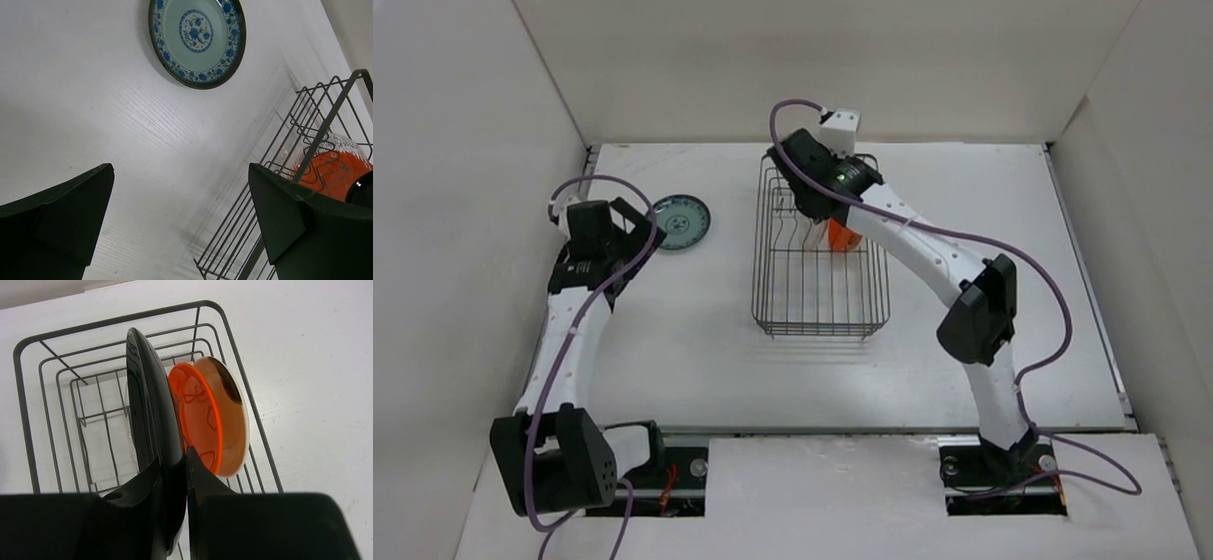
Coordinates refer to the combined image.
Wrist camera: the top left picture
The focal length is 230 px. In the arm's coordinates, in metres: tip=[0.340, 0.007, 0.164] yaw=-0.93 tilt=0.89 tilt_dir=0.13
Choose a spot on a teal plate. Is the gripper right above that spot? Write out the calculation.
Teal plate: at (197, 41)
Spot straight below the gripper: (119, 141)
Gap right in the picture ≈ 0.108 m
Gap up in the picture ≈ 0.129 m
Picture right, in the arm's axes = (cos(yaw), sin(yaw)) = (cos(-0.93), sin(-0.93)) = (0.598, -0.802)
Picture up, in the arm's axes = (-sin(yaw), cos(yaw)) = (0.802, 0.598)
Move = gap right * picture right + gap up * picture up = 0.108 * (0.598, -0.802) + 0.129 * (0.802, 0.598) = (0.168, -0.009) m
Goal = tip + move = (0.340, 0.007) + (0.168, -0.009) = (0.508, -0.002) m
Length of the move = sqrt(0.168^2 + (-0.009)^2) = 0.168 m
Lined up (within 0.02 m)? 0.168 >= 0.02, so no
